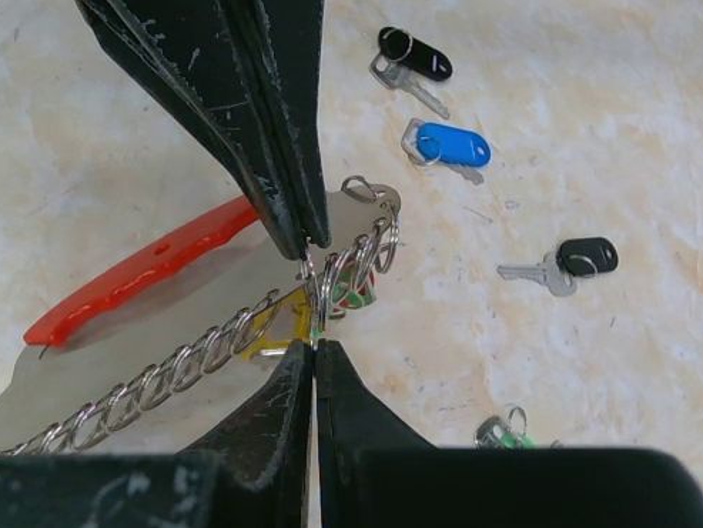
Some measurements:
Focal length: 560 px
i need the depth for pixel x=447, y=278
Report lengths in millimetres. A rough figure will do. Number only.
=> 289
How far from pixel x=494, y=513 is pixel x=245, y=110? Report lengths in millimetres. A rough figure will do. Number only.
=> 95
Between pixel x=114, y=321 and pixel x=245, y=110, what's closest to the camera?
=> pixel x=245, y=110
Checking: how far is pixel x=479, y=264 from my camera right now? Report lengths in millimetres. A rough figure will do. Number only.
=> 301
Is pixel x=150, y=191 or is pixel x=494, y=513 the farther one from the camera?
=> pixel x=150, y=191
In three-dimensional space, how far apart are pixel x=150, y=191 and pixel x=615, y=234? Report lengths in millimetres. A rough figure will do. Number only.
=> 275
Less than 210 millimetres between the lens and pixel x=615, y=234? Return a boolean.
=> False
